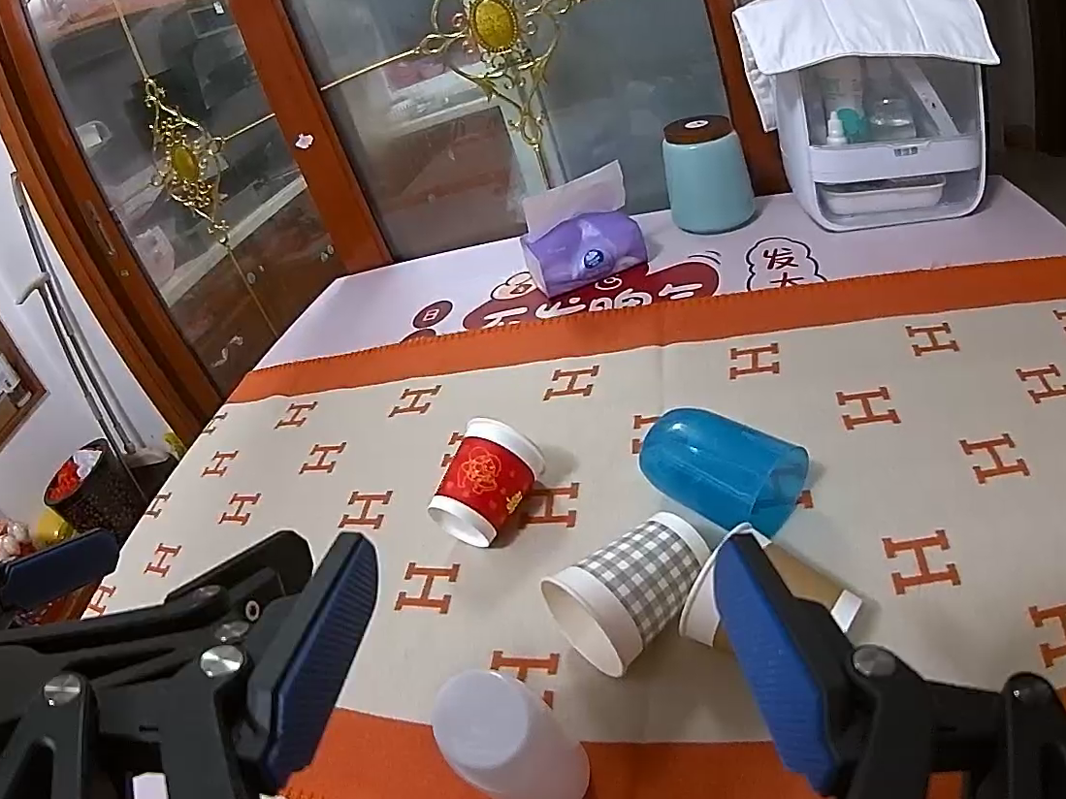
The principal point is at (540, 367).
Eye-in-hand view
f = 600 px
Input: Express the location of the blue tumbler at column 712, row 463 relative to the camera as a 3D vector in cm, with the axes being x forward, y right, z down.
Output: (36.4, 10.6, 5.0)
Input: Give the 3D coordinates of the red cup relative to the camera origin, in cm, with the axis convention x forward, y right, z down.
Output: (41.8, -3.8, 6.2)
